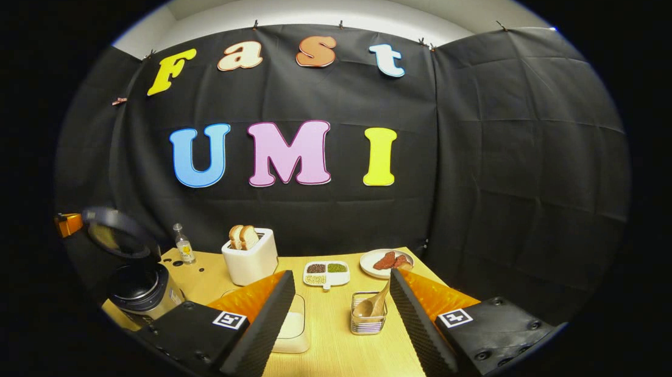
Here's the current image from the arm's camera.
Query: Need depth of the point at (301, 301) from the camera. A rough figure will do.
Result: Around 48 cm.
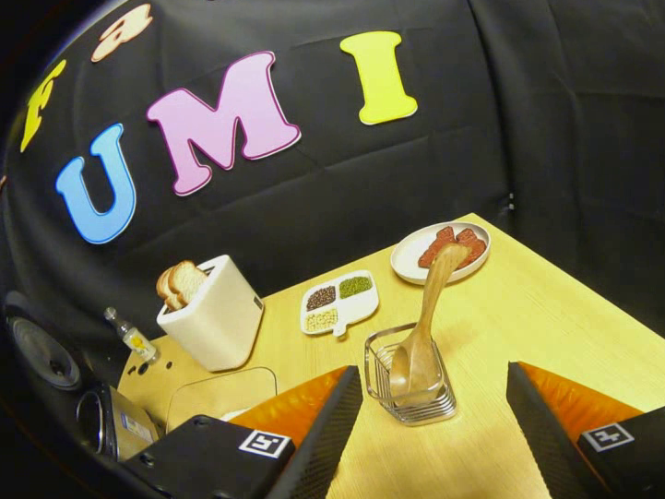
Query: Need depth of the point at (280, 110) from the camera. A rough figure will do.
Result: Around 67 cm.
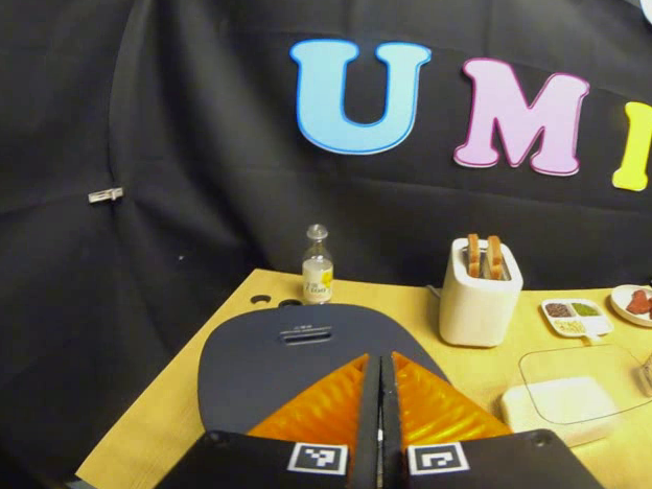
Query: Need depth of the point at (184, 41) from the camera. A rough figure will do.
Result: Around 66 cm.
